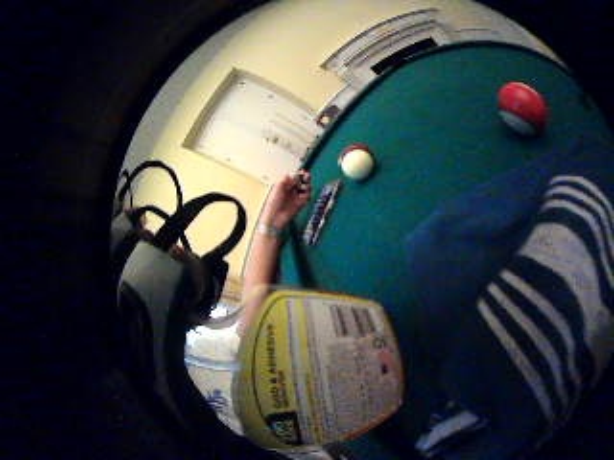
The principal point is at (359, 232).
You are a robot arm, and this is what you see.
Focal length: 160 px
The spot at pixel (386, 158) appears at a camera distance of 0.235 m.
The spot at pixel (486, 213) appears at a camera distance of 0.088 m.
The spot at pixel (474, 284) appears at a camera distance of 0.079 m.
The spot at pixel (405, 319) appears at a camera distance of 0.118 m.
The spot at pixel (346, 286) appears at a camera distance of 0.188 m.
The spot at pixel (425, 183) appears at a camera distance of 0.161 m.
